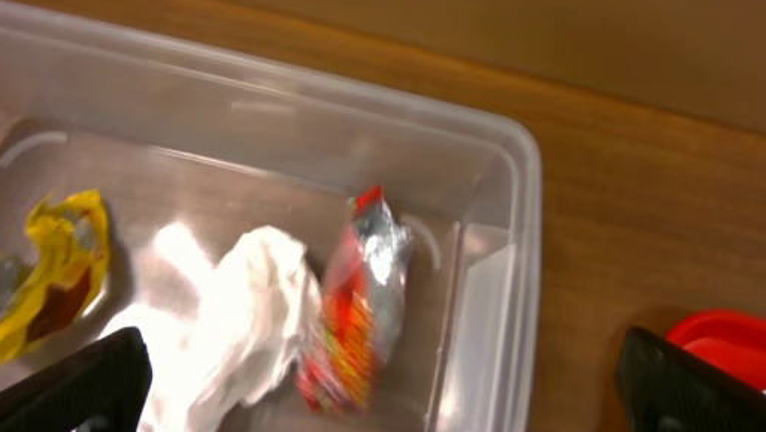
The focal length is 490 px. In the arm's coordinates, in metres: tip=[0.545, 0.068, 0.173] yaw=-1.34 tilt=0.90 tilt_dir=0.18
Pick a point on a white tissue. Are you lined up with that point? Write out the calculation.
White tissue: at (223, 353)
Where the gripper would land if lowered vertically: (362, 388)
Error right in the image ≈ -0.066 m
Error up in the image ≈ 0.015 m
Image right, in the arm's axes = (cos(yaw), sin(yaw)) = (cos(-1.34), sin(-1.34)) = (0.229, -0.973)
Image up, in the arm's axes = (-sin(yaw), cos(yaw)) = (0.973, 0.229)
Move = error right × image right + error up × image up = -0.066 × (0.229, -0.973) + 0.015 × (0.973, 0.229) = (-0.001, 0.068) m
Target = tip + move = (0.545, 0.068) + (-0.001, 0.068) = (0.544, 0.136) m
Length of the move = √((-0.001)² + 0.068²) = 0.068 m
Lined up (within 0.02 m)? 0.068 ≥ 0.02, so no
